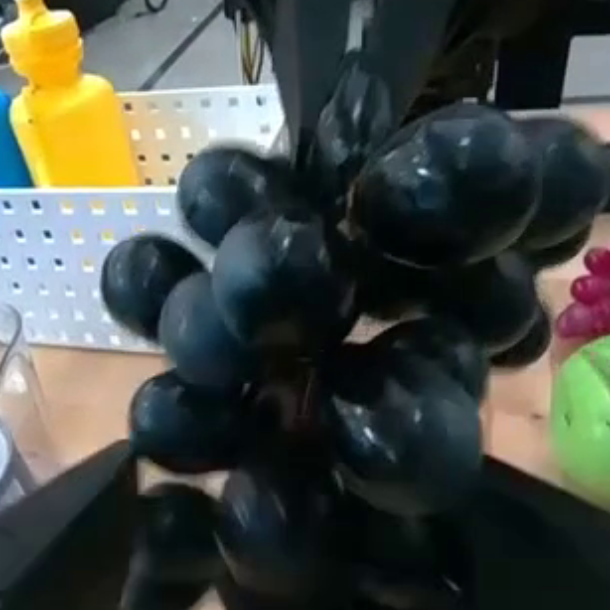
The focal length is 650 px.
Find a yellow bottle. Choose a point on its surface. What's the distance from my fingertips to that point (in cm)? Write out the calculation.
Where the fingertips would meet: at (290, 462), depth ≈ 11.0 cm
Yellow bottle: at (68, 112), depth ≈ 40.9 cm
Ahead = object depth - fingertip depth = 40.9 - 11.0 = 29.9 cm
Right of the fingertips ≈ -11.3 cm
Down from the fingertips ≈ -17.0 cm
Total distance = sqrt(ahead^2 + right^2 + down^2) = sqrt(29.9^2 + (-11.3)^2 + (-17.0)^2) = 36.2 cm
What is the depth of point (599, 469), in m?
0.27
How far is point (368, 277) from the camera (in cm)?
9.3
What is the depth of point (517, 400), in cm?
35.2
